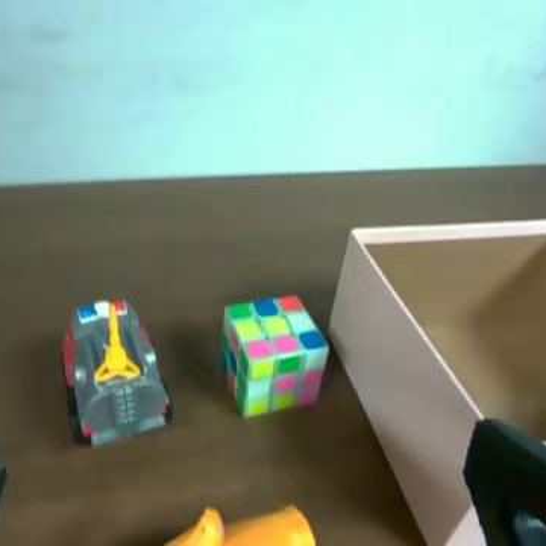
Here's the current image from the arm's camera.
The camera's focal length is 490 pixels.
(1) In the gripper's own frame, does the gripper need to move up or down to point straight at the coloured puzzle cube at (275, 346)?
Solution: down
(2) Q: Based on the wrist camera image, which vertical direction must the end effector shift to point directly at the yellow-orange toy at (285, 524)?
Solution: down
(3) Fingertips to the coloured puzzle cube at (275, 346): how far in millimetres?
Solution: roughly 224 millimeters
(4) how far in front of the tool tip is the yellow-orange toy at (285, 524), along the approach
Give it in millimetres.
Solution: roughly 78 millimeters
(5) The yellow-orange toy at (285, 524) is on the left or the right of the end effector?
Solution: right
